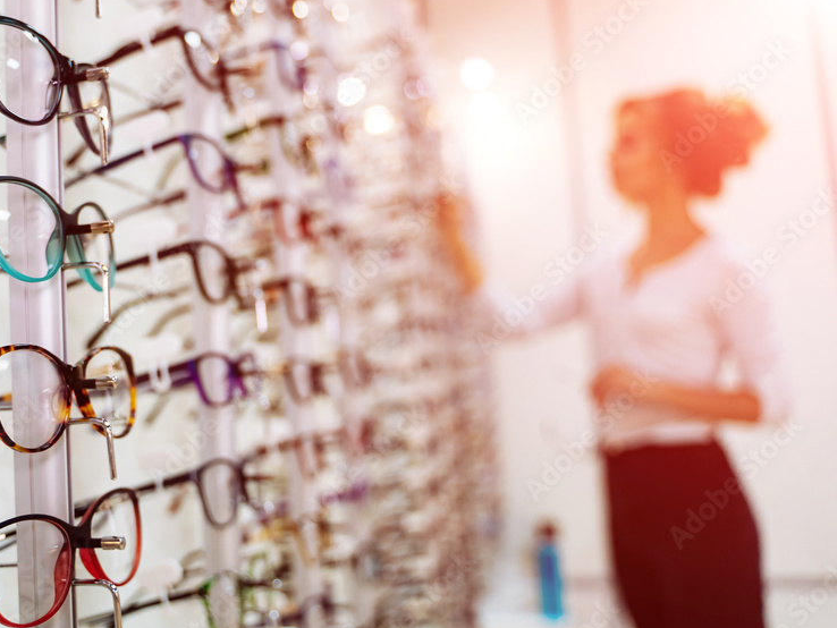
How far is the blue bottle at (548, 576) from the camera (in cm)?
148.1
